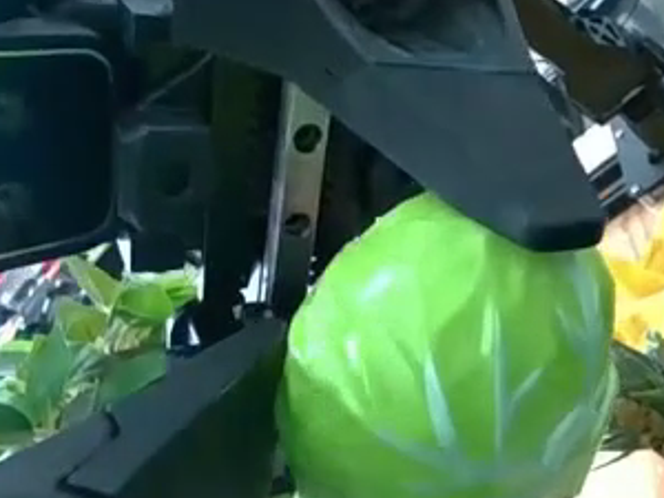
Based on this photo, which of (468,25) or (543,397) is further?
(468,25)

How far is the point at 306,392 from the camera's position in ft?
0.302

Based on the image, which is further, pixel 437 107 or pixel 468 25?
pixel 468 25

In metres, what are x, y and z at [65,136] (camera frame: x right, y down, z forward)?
(-0.052, -0.022, 0.149)

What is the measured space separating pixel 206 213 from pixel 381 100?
0.061m

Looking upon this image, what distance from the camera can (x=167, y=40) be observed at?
142 mm

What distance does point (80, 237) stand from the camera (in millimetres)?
157

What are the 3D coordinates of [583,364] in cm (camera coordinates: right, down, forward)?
(3.2, 1.5, 8.8)

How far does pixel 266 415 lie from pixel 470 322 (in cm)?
3.1

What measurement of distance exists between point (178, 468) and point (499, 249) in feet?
0.143

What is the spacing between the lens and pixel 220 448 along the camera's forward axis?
0.268 ft

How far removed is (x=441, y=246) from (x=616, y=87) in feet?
1.978

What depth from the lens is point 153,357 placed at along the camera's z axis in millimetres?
314

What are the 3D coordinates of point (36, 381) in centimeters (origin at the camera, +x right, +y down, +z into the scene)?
(-11.7, 5.3, 30.9)

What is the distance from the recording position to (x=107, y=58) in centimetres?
14.6

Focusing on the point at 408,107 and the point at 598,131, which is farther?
the point at 598,131

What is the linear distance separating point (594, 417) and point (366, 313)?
0.034m

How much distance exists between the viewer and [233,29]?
0.401 feet

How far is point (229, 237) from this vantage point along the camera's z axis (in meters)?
0.156

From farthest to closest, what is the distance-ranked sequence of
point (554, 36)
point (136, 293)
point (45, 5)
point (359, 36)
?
point (554, 36), point (136, 293), point (45, 5), point (359, 36)

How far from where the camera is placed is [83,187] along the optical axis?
154 mm

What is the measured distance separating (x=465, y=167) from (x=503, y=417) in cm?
3.1

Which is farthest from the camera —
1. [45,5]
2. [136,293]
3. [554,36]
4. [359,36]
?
[554,36]
